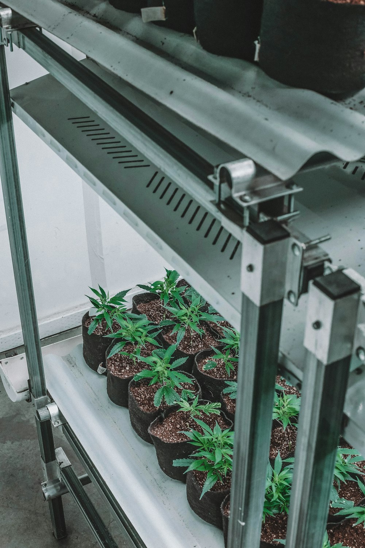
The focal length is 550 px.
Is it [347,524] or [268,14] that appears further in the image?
[347,524]

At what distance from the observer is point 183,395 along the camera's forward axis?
1.52 m

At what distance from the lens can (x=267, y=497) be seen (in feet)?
4.12

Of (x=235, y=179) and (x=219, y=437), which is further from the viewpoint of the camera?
(x=219, y=437)

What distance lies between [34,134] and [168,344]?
54.2 inches

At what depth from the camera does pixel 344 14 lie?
0.64 metres

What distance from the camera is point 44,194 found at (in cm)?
274

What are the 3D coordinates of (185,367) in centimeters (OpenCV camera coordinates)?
(1, 29, 173)

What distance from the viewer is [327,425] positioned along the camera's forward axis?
2.09ft

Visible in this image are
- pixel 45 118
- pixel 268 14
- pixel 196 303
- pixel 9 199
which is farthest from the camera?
pixel 196 303

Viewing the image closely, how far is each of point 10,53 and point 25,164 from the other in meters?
0.49

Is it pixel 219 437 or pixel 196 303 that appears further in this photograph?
pixel 196 303

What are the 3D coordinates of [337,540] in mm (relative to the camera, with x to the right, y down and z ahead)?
(335, 575, 1193)

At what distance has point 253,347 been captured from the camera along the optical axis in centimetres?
66

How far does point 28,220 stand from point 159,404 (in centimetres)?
159

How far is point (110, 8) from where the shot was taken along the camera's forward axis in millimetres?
1079

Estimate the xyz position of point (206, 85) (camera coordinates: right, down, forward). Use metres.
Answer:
(0.03, -0.25, 0.72)

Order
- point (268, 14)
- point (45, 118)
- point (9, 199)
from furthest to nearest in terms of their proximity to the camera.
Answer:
point (9, 199), point (45, 118), point (268, 14)

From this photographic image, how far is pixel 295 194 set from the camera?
0.96 m

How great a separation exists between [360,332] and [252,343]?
0.13 meters

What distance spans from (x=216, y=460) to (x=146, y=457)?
27 cm

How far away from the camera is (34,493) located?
223 centimetres

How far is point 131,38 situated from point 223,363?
1.00m
